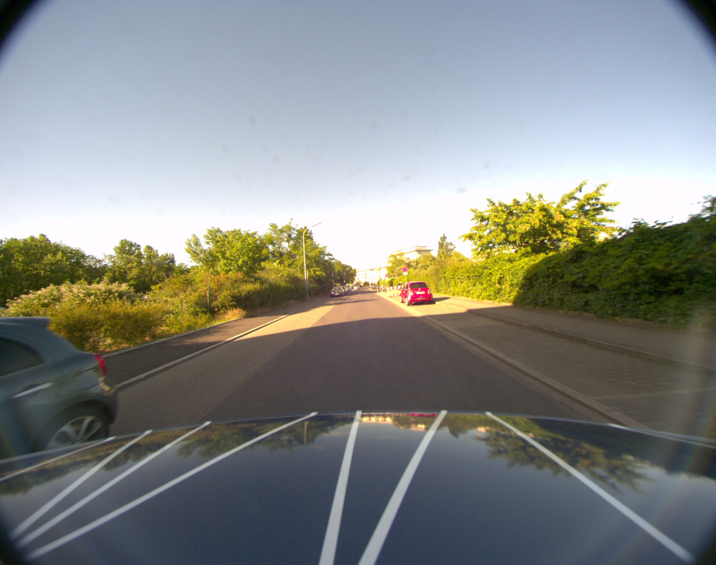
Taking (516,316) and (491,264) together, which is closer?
(516,316)

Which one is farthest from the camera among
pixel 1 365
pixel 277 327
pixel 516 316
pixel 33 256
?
pixel 33 256

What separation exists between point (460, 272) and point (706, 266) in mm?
12286

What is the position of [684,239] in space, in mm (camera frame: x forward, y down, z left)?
(5093, -927, -6578)

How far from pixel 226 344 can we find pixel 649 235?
1165cm

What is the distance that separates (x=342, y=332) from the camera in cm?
878

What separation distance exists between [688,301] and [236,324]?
14539mm

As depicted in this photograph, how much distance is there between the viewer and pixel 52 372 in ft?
7.21

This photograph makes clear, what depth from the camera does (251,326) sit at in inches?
457

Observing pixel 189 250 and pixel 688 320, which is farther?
pixel 189 250

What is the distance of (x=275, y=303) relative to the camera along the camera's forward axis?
18.8 metres

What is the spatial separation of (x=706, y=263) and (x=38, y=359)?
374 inches

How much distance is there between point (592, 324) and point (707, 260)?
266 cm

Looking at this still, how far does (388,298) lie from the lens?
24977 millimetres

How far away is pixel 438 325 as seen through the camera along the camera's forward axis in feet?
30.3

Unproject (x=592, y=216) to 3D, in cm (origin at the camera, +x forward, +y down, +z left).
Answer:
(1084, -296, -1006)

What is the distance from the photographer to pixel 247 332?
10.3m

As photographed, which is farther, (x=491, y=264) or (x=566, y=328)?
(x=491, y=264)

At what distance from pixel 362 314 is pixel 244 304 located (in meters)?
6.70

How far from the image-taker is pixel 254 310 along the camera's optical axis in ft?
49.1

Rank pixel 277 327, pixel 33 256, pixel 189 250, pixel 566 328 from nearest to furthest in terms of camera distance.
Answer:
1. pixel 566 328
2. pixel 277 327
3. pixel 189 250
4. pixel 33 256

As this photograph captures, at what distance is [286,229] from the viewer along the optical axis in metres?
42.0

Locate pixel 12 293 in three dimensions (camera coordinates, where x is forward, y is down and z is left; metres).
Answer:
(48.41, 1.68, 66.77)
